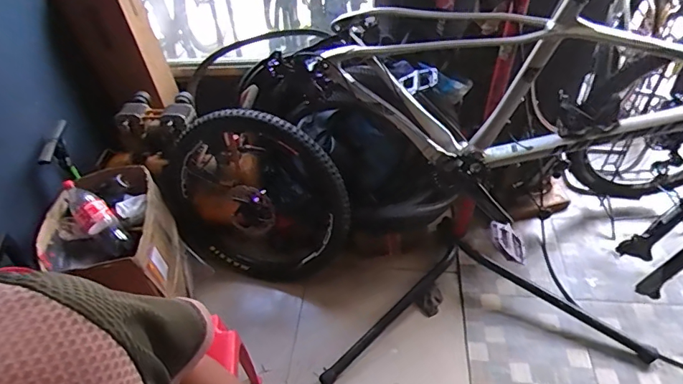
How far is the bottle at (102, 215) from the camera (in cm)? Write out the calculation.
Endpoints: (62, 183), (130, 251)
Real size: about 30.1 cm
Size in the image = sqrt((130 - 62)^2 + (251 - 183)^2) = 96 px
Focal length: about 470 px
Depth = focal length * real size / size in the image = 470 * 30.1 / 96 = 147.4 cm
